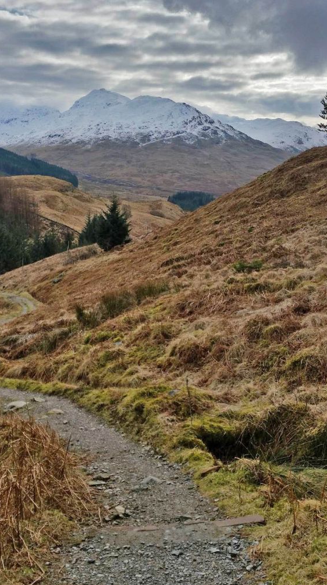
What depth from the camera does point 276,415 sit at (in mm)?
9340

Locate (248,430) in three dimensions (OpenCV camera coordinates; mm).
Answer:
(1668, 2688, 9514)

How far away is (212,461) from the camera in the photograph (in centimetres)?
892

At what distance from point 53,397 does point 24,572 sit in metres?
8.58

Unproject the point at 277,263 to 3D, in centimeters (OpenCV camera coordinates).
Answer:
(492, -125, 2040)

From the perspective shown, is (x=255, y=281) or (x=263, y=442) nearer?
(x=263, y=442)

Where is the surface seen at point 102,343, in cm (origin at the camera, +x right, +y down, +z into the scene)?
(-221, 180, 1701)

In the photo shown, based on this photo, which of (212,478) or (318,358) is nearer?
(212,478)

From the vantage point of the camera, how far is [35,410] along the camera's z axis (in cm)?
1287

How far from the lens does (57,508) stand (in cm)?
728

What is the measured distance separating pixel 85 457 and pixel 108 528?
263cm

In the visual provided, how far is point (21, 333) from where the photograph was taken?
2229 centimetres

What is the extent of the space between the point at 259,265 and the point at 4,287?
37418 mm

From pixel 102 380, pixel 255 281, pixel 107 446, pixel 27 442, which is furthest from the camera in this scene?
pixel 255 281

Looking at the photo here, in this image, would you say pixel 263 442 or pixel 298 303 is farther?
pixel 298 303

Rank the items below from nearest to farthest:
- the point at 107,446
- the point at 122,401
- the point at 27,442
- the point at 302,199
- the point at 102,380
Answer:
the point at 27,442 < the point at 107,446 < the point at 122,401 < the point at 102,380 < the point at 302,199

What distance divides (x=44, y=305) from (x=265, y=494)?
1142 inches

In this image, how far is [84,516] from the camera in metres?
7.37

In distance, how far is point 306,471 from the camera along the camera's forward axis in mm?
7937

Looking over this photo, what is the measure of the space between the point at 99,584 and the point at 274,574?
6.71ft

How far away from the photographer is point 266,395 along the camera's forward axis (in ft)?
33.9

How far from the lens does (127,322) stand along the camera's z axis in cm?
1835

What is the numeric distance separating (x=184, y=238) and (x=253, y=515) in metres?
31.4
